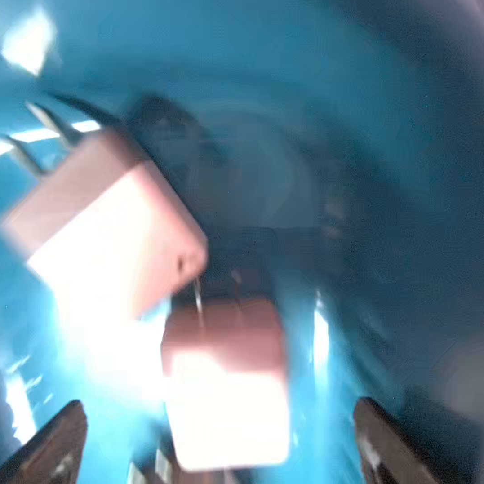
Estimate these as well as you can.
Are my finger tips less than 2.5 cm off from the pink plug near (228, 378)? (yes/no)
Yes
